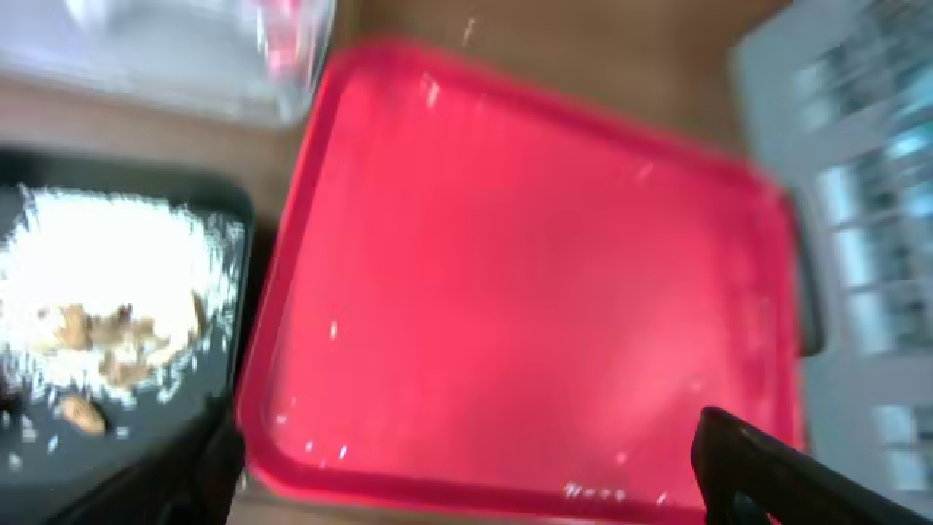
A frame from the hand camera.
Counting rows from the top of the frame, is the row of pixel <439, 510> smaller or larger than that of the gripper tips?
Larger.
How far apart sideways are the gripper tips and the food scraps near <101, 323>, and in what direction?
Left 7.4 inches.
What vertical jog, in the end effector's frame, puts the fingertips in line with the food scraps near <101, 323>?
Down 2.4 inches.
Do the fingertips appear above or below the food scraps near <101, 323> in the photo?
Below.
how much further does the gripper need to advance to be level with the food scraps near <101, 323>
Roughly 5.2 inches.
